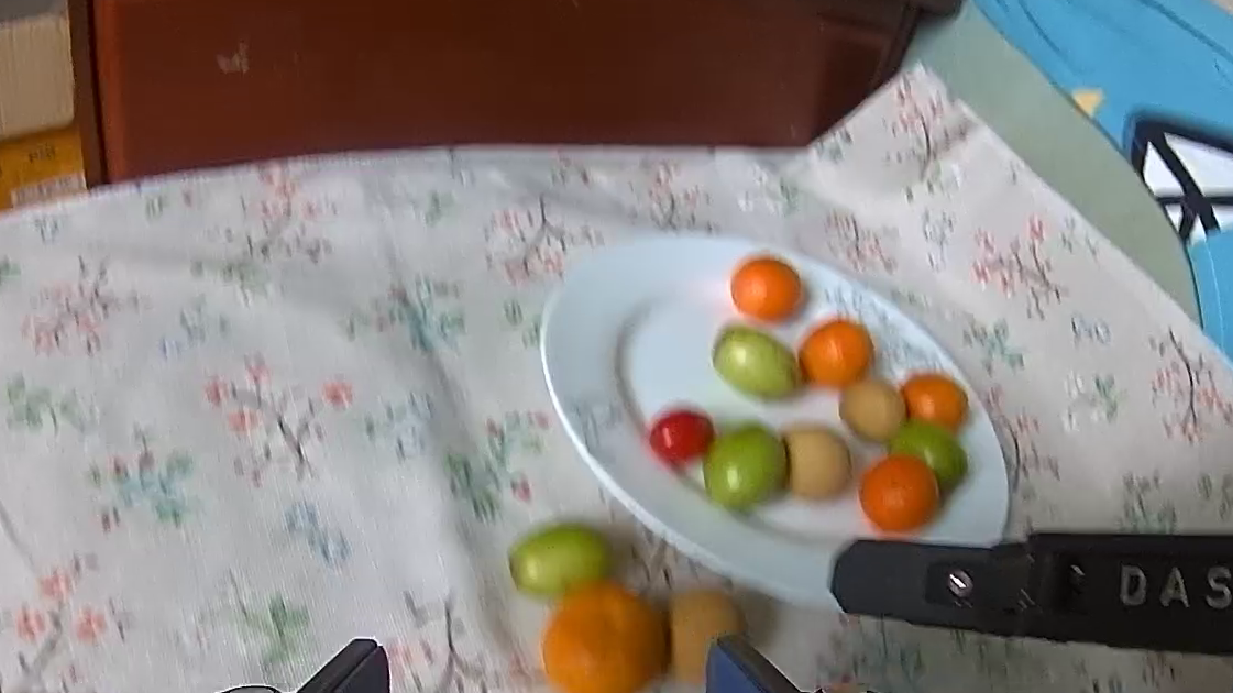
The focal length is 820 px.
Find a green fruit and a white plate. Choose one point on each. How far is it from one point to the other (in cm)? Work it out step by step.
Green fruit: pixel (559, 560), depth ≈ 24.1 cm
White plate: pixel (606, 356), depth ≈ 31.8 cm
Difference in the image plane ≈ 7.2 cm
Depth difference = 31.8 - 24.1 = 7.7 cm
Straight-line distance = sqrt(difference in the image plane^2 + depth difference^2) = sqrt(7.2^2 + 7.7^2) = 10.5 cm
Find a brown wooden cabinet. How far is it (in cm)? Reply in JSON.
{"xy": [484, 18], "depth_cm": 34.2}
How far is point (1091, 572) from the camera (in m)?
0.118
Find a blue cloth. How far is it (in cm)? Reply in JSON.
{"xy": [1214, 127], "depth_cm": 27.3}
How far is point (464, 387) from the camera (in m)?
0.308
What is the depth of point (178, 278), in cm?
31.6
